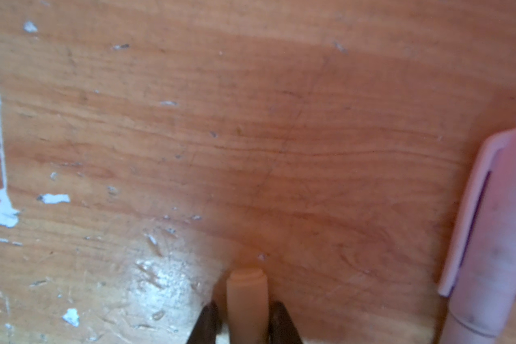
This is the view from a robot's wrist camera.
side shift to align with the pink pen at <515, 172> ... Right: 7.6 centimeters
